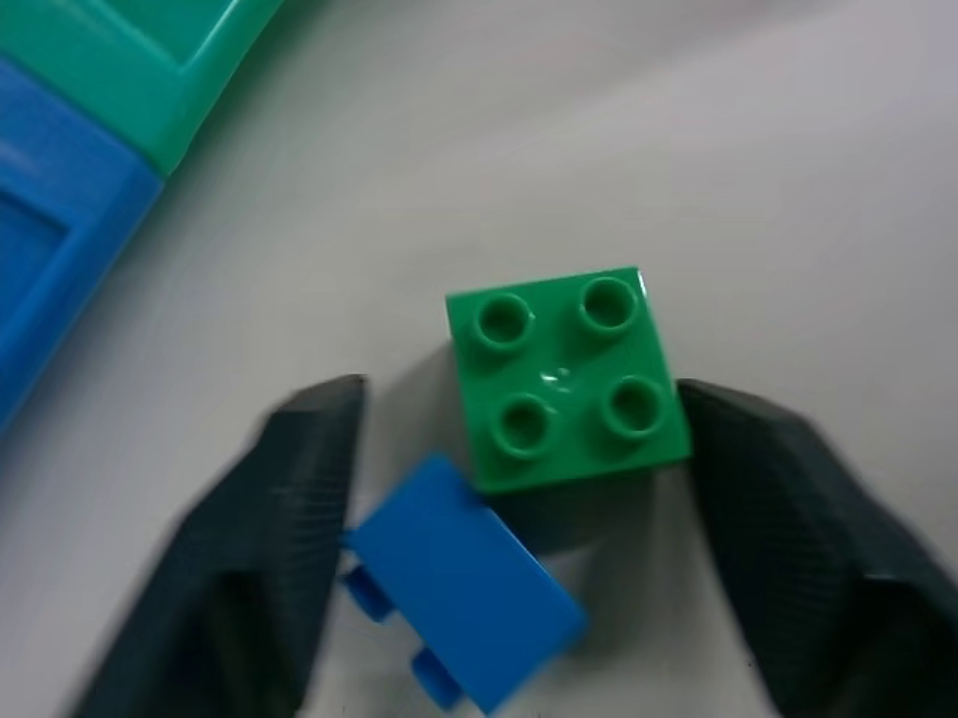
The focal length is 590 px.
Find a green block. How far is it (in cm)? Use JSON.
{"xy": [566, 379], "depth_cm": 9.0}
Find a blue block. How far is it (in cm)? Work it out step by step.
Pixel: (463, 582)
Edge pixels: (376, 509), (528, 676)
Size in the image = √((528 - 376)² + (676 - 509)²) = 226 px
Real size ≈ 3.2 cm
Depth = focal length · real size / size in the image = 590 · 3.2 / 226 = 8.4 cm
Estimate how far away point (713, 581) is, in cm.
9.7
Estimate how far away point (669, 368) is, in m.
0.106
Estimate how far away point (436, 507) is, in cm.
8.9
